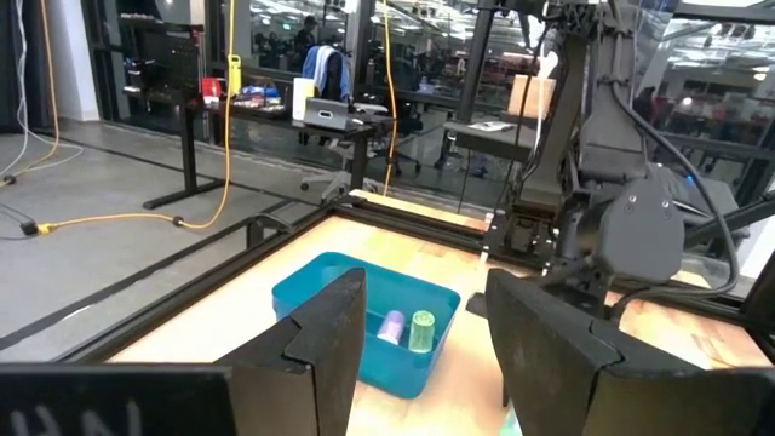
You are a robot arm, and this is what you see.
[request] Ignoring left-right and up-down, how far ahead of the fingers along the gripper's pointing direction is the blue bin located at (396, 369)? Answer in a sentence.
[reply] The axial distance from the jaws to the blue bin located at (396, 369) is 21.2 centimeters.
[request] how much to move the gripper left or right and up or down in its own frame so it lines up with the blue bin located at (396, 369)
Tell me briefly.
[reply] Go 0.5 centimeters left and 21.0 centimeters down.
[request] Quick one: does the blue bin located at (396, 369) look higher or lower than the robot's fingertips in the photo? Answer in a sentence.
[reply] The blue bin located at (396, 369) is lower in the photo.
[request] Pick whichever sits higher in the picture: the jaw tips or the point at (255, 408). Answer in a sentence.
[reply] The jaw tips are higher in the picture.
